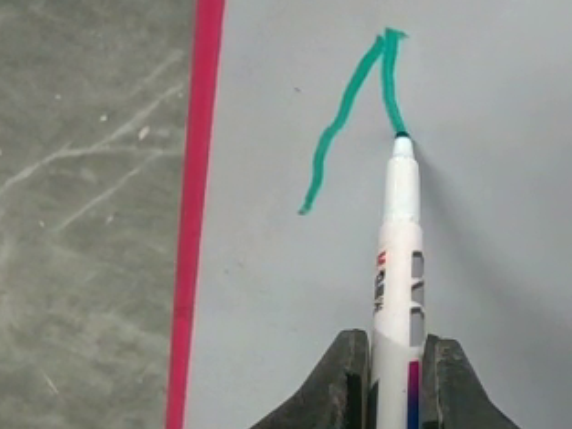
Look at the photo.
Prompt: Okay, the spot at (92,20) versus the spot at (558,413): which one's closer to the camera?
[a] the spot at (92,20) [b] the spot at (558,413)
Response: [b]

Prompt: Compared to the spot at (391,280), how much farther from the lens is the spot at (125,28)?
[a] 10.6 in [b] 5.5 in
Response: [a]

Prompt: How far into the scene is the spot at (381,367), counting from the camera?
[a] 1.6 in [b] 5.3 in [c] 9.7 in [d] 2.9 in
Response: [b]

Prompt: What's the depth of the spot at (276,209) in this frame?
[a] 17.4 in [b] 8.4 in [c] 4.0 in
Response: [b]

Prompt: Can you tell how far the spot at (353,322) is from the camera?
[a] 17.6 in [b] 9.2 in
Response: [b]

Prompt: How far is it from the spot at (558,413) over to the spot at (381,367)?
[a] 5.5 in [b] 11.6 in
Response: [a]

